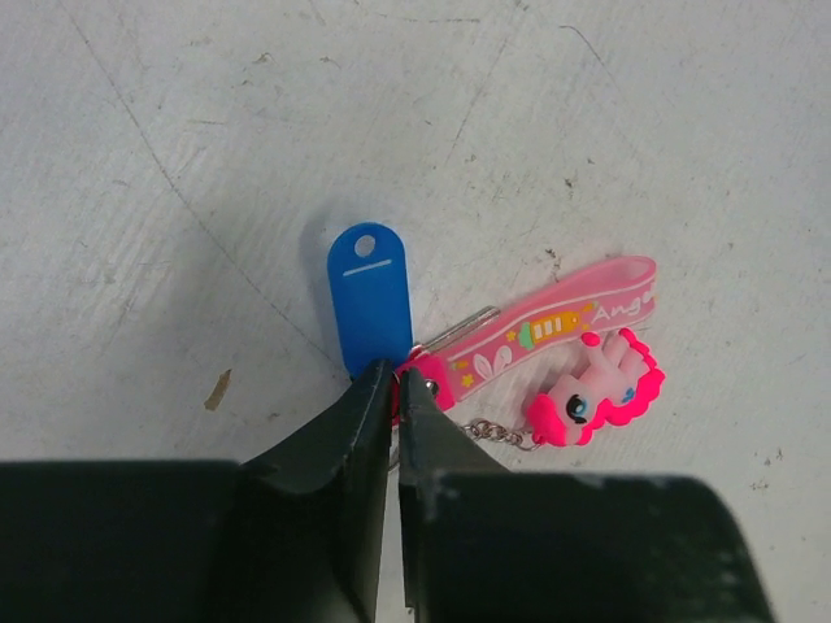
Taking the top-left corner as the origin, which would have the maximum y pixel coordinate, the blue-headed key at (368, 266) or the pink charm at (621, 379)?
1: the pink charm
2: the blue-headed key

1

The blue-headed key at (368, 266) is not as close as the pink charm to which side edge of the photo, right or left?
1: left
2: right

2

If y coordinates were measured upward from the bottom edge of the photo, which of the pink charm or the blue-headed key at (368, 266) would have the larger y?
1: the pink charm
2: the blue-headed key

2

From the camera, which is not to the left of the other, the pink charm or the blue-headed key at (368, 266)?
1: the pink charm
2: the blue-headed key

1

